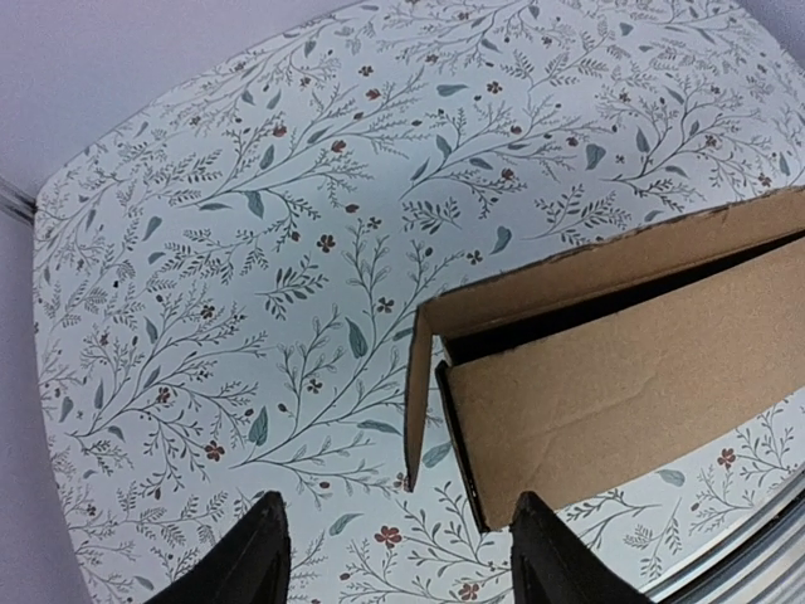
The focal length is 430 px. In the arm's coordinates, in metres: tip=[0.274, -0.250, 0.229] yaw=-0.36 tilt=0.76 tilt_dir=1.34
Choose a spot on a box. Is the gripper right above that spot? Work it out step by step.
Box: pixel (601, 359)
Spot straight below the gripper: (436, 458)
Error right in the image ≈ 0.065 m
Error up in the image ≈ 0.044 m
Image right, in the arm's axes = (cos(yaw), sin(yaw)) = (cos(-0.36), sin(-0.36)) = (0.936, -0.352)
Image up, in the arm's axes = (-sin(yaw), cos(yaw)) = (0.352, 0.936)
Move = error right × image right + error up × image up = 0.065 × (0.936, -0.352) + 0.044 × (0.352, 0.936) = (0.076, 0.018) m
Target = tip + move = (0.274, -0.250) + (0.076, 0.018) = (0.350, -0.232) m
Distance to move = √(0.076² + 0.018²) = 0.078 m
Lined up (within 0.02 m)? 0.078 ≥ 0.02, so no
